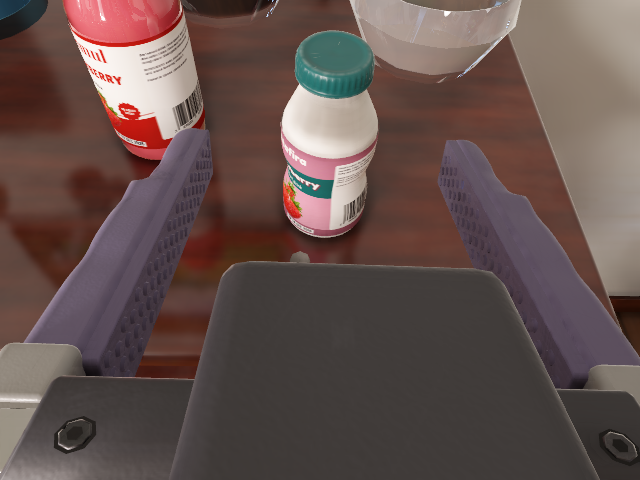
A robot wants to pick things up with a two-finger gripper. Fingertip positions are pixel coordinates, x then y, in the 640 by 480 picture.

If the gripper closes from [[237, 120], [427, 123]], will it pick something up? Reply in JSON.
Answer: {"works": true}

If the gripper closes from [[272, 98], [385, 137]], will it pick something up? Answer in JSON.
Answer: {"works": true}

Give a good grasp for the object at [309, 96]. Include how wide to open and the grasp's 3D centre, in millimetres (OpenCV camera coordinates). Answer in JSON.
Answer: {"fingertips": [[264, 113], [399, 124]], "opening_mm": 61, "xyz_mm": [5, -55, 214]}

